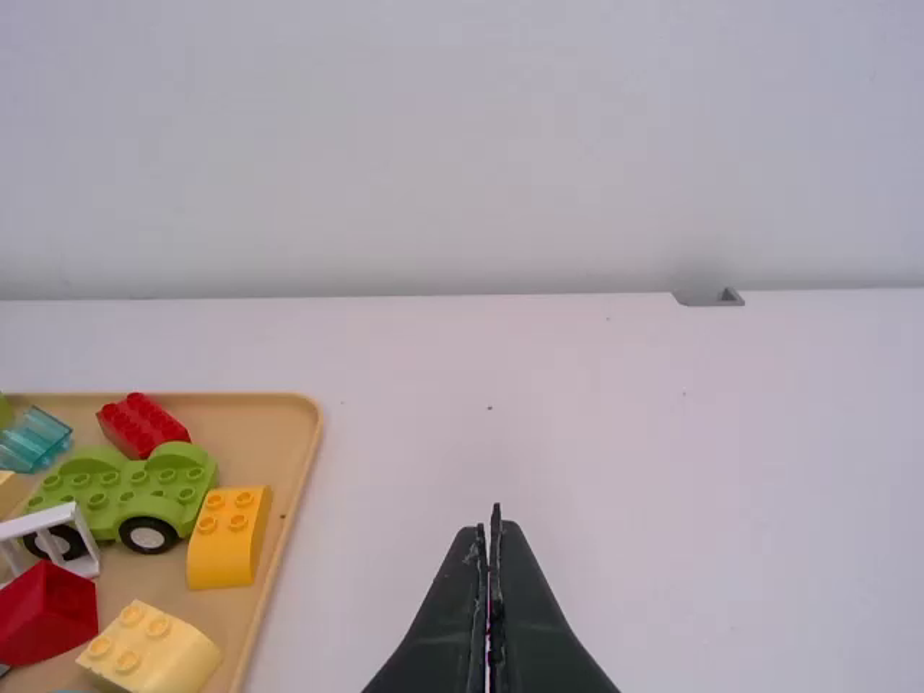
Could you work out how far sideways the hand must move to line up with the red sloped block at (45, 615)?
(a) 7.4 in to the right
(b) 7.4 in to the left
(b) 7.4 in to the left
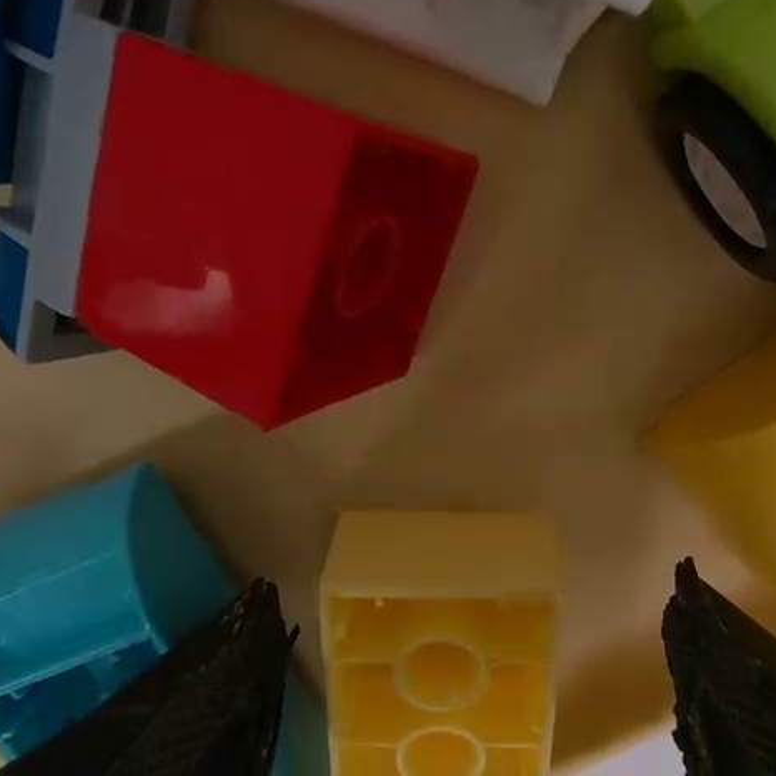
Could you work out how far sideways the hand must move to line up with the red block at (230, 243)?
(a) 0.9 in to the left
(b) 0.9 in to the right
(a) 0.9 in to the left
